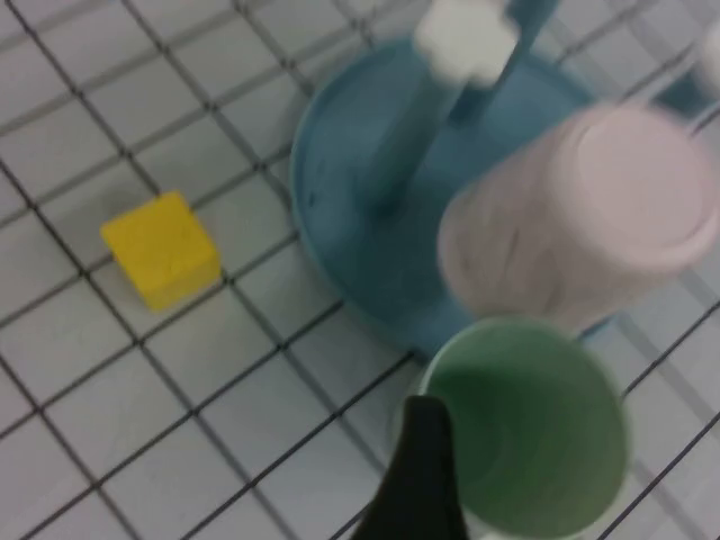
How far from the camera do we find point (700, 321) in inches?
15.81

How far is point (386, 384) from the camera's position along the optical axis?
1.141ft

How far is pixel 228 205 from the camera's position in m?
0.365

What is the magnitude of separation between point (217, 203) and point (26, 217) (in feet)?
0.304

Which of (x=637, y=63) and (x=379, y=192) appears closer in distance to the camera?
(x=379, y=192)

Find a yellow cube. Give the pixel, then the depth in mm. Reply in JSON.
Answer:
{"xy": [163, 250], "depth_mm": 312}

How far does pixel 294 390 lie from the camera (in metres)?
0.337

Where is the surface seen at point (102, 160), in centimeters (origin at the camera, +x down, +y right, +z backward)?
(-6.1, -13.6, -36.1)

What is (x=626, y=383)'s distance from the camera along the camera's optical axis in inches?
14.86

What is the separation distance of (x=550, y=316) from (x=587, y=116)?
0.076 m

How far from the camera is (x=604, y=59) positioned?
1.489ft

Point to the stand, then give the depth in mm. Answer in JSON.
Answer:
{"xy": [349, 226], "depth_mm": 371}

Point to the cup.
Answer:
(529, 429)

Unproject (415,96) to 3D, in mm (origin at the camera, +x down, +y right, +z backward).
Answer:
(-75, 22, -285)

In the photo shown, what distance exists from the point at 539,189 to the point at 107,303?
215 millimetres

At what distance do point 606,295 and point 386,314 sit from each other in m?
0.141

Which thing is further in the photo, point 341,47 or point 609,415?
point 341,47

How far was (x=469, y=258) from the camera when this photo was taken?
276mm

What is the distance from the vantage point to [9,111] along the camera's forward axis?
361mm

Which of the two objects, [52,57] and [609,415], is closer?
[609,415]
